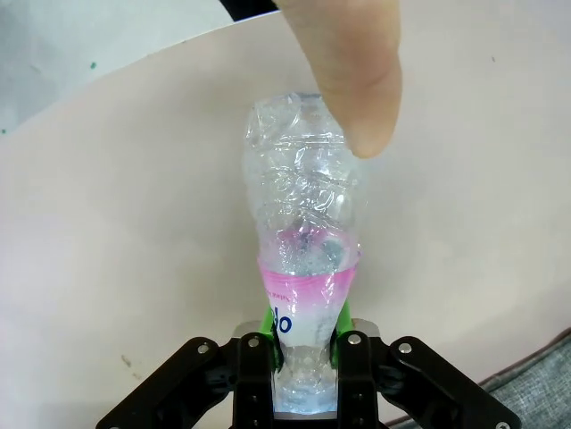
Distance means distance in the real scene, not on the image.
**Question:** Tell me the distance between pixel [454, 171] and pixel [307, 202].
**Answer:** Around 9.9cm.

**Question:** Say the depth of pixel [454, 171].
**Answer:** Around 16.3cm.

**Question:** What distance is pixel [188, 94] from the camera at?
**Answer:** Around 14.8cm.

**Question:** Pixel [514, 124] or pixel [307, 202], which one's closer?
**Answer:** Pixel [307, 202].

**Question:** the depth at pixel [318, 388]?
**Answer:** Around 12.0cm.

**Question:** Pixel [117, 183] and pixel [313, 234]: which one is nearer to the camera?
**Answer:** Pixel [313, 234].

